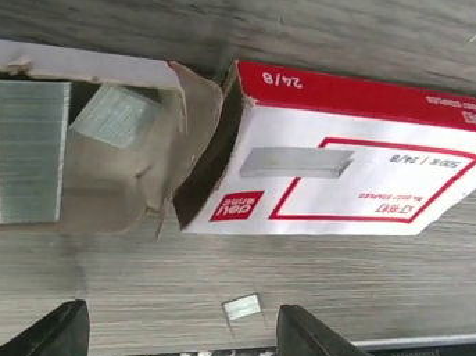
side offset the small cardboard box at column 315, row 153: 1.1 inches right.
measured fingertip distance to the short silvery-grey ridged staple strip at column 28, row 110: 3.1 inches.
